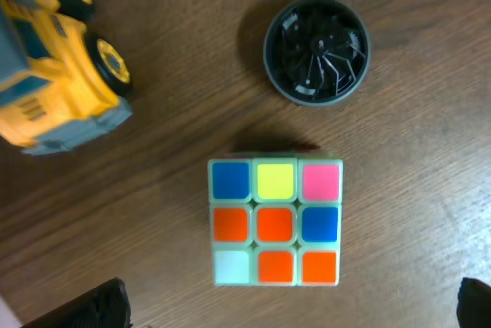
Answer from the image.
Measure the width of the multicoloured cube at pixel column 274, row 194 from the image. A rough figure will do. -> 6 cm.
